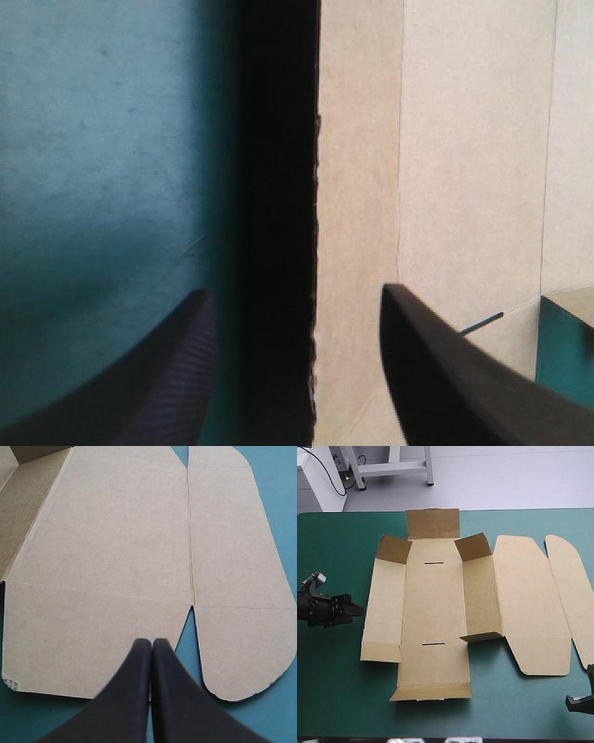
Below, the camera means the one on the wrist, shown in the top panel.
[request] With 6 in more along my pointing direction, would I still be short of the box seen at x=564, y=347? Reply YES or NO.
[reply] YES
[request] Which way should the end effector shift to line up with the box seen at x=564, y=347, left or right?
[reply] Right.
